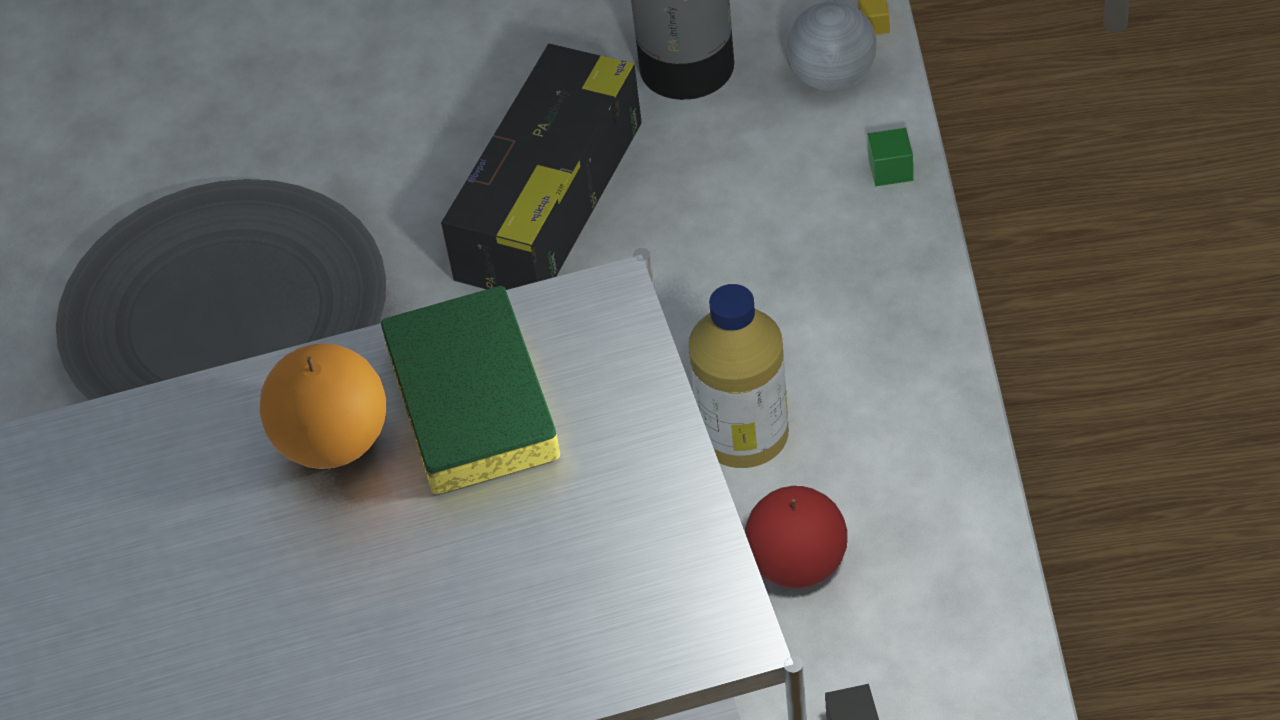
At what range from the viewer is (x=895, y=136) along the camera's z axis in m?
1.993

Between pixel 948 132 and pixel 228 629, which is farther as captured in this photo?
pixel 948 132

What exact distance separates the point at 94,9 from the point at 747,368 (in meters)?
0.747

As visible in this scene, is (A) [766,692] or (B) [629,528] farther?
(A) [766,692]

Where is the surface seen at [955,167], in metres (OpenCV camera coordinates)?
(0.359, -0.219, 2.998)

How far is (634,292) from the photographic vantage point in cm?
154.2

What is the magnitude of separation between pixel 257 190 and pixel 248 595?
26.00 inches

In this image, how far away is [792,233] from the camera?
6.496 feet

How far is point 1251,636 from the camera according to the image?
2.578m

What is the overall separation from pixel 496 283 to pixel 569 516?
0.538 metres

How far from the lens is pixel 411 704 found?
1.378 meters

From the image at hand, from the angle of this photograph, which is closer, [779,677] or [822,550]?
[779,677]

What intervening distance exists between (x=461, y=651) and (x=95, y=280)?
27.87 inches

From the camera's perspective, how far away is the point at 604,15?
2145mm

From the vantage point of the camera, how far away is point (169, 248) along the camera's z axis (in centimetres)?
201.5

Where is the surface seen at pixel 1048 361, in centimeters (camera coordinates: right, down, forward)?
(43.6, 0.2, 281.2)

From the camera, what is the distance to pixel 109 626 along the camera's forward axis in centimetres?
142.6
